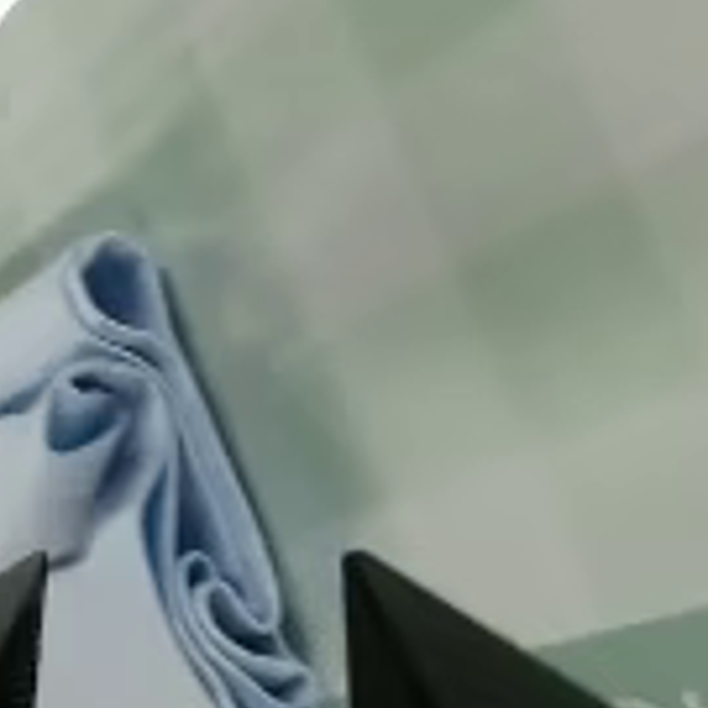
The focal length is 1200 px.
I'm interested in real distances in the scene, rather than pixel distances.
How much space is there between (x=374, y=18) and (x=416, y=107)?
2.1 cm

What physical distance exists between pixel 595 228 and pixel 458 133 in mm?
34

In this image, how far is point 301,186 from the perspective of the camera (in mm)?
276

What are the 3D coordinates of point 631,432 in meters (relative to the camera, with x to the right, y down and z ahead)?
(0.052, 0.015, 0.237)

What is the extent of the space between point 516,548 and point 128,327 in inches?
4.48

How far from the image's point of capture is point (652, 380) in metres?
0.23

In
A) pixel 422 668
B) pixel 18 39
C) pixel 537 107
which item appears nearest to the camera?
pixel 422 668

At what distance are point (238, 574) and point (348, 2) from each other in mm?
140

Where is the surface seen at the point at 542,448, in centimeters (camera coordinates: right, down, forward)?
(3.7, 1.9, 24.9)

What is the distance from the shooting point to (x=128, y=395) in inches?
11.88

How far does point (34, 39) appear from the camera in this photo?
0.32 metres

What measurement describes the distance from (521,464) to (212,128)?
109 millimetres

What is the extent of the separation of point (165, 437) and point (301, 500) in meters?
0.04

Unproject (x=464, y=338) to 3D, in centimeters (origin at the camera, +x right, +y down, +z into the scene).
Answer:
(2.3, -0.3, 25.5)

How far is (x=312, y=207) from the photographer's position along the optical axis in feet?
0.90

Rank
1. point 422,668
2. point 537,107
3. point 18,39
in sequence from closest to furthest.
point 422,668, point 537,107, point 18,39

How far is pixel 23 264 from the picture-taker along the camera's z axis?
342mm

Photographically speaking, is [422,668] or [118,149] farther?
[118,149]

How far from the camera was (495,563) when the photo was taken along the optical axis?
0.26 meters

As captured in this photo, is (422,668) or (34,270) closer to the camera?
(422,668)

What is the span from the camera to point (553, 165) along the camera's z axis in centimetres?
23.7

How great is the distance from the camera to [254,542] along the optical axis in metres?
0.30

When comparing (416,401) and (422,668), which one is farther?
(416,401)
